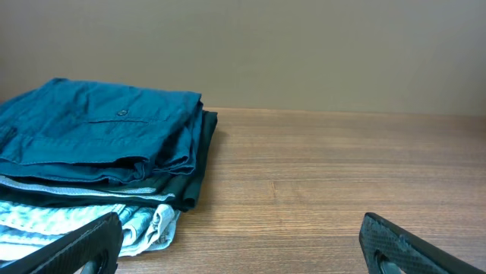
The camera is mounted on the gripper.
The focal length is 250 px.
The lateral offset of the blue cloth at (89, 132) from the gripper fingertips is 8 inches to the left.
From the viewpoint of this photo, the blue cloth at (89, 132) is 13 inches away.
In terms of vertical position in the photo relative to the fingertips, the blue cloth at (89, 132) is further up.
